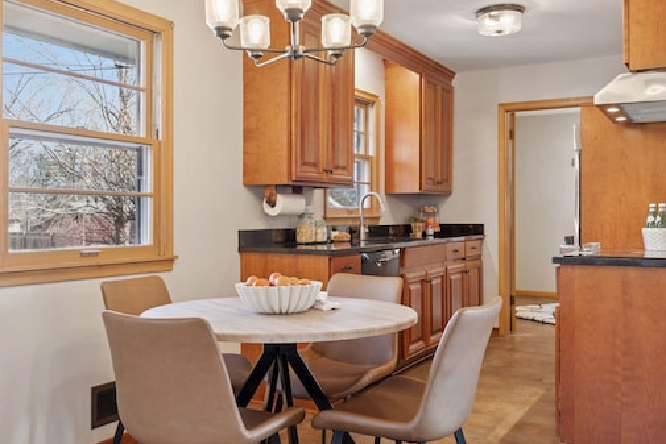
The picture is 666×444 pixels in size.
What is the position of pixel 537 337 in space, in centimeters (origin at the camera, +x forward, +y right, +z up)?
(584, 182, -103)

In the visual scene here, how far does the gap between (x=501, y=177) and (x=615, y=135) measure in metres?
1.93

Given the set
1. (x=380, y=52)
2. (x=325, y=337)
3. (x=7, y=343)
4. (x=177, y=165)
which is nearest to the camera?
(x=325, y=337)

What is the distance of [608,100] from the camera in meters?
3.21

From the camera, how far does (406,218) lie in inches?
241

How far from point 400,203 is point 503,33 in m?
2.07

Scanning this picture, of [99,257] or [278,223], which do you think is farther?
[278,223]

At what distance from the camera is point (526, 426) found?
3425 millimetres

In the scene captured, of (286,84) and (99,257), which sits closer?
(99,257)

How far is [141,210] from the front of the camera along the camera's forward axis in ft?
10.5

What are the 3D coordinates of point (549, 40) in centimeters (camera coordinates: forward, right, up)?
(502, 167, 141)

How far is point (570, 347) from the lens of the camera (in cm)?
293

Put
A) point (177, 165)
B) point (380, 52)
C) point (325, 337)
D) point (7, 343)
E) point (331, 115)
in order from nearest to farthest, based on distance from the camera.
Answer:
point (325, 337) → point (7, 343) → point (177, 165) → point (331, 115) → point (380, 52)

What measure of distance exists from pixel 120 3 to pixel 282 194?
4.94 ft

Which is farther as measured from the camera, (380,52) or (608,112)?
(380,52)

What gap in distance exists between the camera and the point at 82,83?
289 centimetres

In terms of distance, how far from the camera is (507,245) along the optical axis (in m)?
6.02

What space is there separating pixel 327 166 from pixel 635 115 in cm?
179

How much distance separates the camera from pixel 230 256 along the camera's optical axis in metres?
3.73

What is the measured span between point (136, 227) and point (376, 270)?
1.56 metres

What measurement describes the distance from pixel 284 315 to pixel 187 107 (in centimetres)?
160

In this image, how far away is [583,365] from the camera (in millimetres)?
2898

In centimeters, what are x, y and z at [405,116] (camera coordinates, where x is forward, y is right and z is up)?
(561, 63, 92)
